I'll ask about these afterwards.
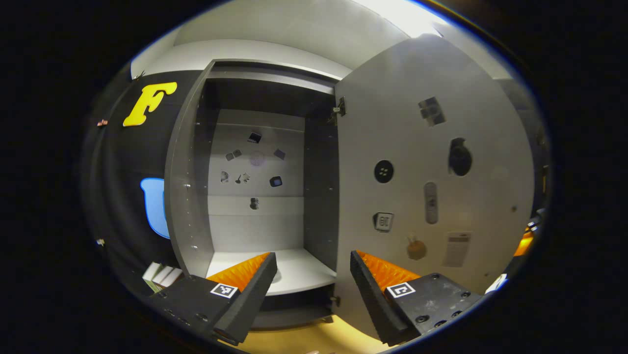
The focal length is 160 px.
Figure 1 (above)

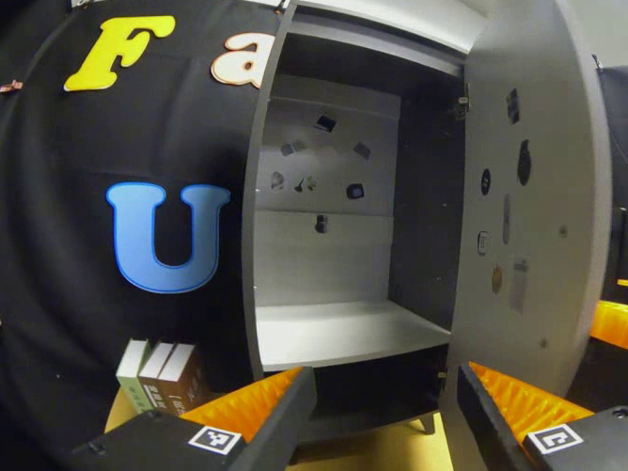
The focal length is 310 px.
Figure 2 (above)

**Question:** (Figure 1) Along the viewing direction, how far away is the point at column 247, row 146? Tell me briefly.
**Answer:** The point at column 247, row 146 sits about 54.2 centimetres away.

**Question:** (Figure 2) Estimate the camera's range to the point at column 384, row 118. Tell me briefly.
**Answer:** About 73.2 centimetres.

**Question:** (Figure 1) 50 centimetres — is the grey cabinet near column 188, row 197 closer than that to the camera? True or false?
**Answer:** True

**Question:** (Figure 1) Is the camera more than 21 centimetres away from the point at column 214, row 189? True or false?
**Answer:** True

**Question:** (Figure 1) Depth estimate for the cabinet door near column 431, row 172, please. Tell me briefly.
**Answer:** Around 16.5 centimetres.

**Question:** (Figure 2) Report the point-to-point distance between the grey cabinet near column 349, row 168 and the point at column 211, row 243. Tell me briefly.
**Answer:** Looks like 44.5 centimetres.

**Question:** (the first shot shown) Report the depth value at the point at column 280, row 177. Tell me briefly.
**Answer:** Close to 58.5 centimetres.

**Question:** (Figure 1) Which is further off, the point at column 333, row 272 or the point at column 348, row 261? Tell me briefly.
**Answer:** Probably the point at column 333, row 272.

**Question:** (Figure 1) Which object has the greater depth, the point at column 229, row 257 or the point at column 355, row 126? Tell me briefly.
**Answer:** The point at column 229, row 257 is the more distant one.

